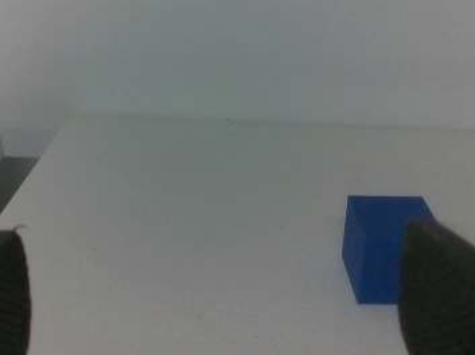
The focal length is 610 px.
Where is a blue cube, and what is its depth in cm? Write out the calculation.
Position in the image: (380, 215)
Edges: (386, 303), (388, 197)
Size in the image = sqrt((388 - 386)^2 + (303 - 197)^2) = 106 px
Actual size ≈ 6.9 cm
Depth = focal length * actual size / size in the image = 610 * 6.9 / 106 = 39.7 cm
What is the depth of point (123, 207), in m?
0.500
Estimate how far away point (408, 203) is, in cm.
41.6
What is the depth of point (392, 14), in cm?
59.3
